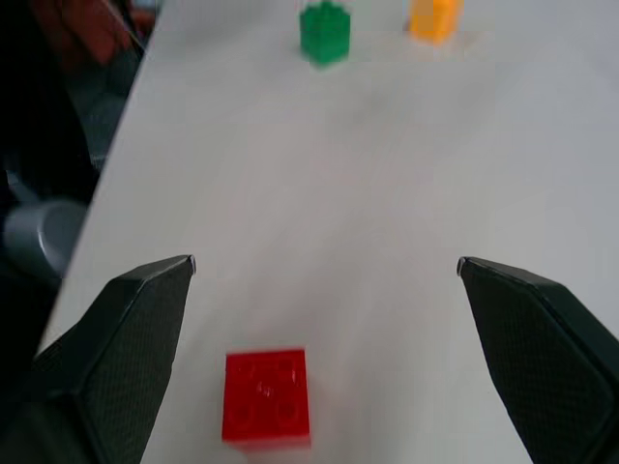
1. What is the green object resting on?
a white tabletop
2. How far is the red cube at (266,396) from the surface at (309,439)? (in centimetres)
Around 2.1 cm, point to point.
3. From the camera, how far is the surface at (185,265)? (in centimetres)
Somewhere near 9.8 cm.
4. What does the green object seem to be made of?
plastic
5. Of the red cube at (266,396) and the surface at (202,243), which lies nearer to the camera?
The red cube at (266,396), it seems.
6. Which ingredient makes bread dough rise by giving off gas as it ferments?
yeast
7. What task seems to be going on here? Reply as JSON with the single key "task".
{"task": "picking up a red block"}
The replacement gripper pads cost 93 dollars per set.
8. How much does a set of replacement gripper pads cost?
93 dollars
